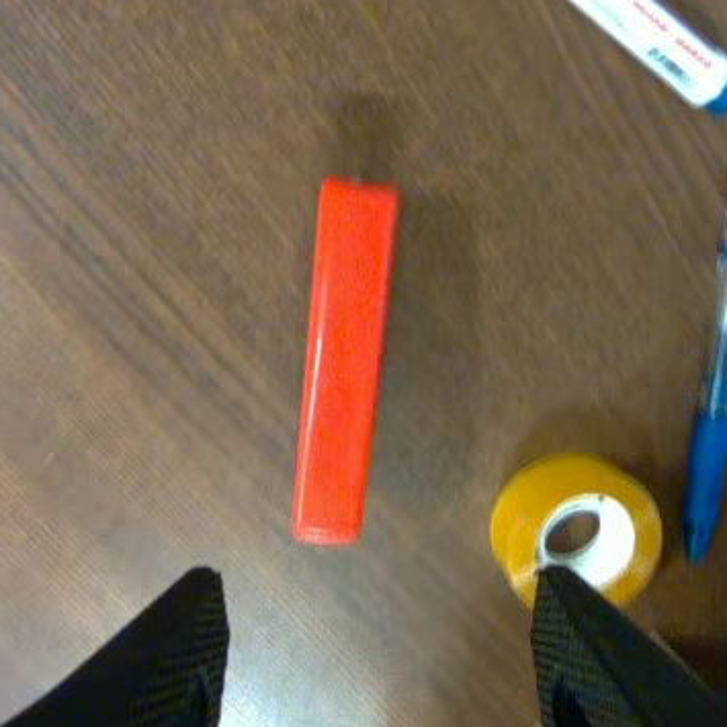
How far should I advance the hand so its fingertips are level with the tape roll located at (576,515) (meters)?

0.124 metres.

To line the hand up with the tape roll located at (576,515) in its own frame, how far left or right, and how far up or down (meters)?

Right: 0.070 metres, down: 0.085 metres.

